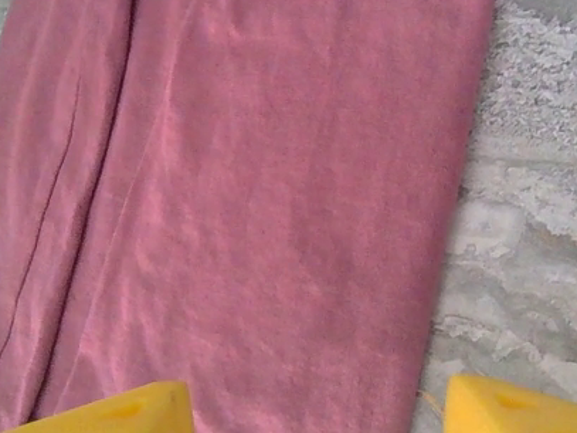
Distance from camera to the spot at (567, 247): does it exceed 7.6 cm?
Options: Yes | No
Yes
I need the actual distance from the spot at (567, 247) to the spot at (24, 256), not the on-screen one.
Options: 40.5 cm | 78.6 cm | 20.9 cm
20.9 cm
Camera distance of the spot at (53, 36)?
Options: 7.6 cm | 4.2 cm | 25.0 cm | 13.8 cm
25.0 cm
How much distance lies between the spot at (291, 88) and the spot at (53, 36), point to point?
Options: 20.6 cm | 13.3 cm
13.3 cm
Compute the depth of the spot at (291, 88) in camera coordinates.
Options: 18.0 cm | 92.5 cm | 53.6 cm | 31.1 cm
18.0 cm
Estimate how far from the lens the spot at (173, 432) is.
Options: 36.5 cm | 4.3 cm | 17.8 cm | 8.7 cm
8.7 cm
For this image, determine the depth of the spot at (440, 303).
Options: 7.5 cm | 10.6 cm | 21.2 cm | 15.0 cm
15.0 cm
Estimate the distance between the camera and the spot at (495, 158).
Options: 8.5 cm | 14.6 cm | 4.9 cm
14.6 cm
